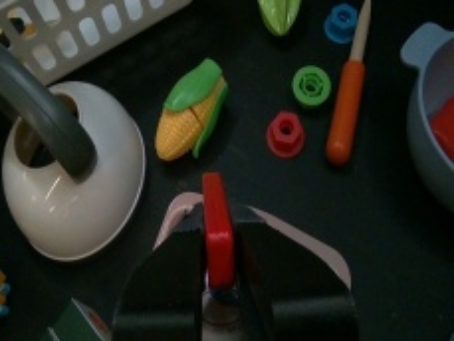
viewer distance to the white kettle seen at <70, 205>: 232 mm
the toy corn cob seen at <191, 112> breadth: 45 mm
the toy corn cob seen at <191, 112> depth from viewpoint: 264 mm
